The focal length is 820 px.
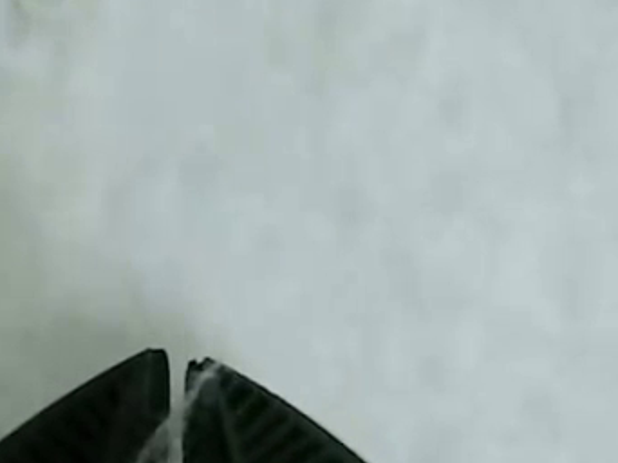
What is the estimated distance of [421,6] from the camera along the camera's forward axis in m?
0.14

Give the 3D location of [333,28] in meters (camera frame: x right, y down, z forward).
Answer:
(0.004, -0.035, 0.143)

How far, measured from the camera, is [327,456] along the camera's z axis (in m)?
0.11

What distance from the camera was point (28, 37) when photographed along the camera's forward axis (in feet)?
0.46

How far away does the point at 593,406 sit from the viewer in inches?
5.36

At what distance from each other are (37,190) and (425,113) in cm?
6.7

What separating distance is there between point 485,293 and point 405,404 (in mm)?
22

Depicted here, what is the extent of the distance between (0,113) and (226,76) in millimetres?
40

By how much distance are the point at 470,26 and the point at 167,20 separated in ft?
0.17

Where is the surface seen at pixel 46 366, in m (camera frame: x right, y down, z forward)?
(-0.044, 0.023, 0.134)

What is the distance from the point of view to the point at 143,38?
5.59 inches

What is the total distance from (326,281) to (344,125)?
0.03m

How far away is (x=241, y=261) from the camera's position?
13.7 cm

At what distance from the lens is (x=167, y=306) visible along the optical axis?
13.6 cm

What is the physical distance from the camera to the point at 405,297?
13.7cm

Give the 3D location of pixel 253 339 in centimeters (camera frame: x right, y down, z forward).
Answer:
(-0.9, 1.8, 13.6)

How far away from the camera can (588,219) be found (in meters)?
0.14

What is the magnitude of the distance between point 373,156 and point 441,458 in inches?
1.98
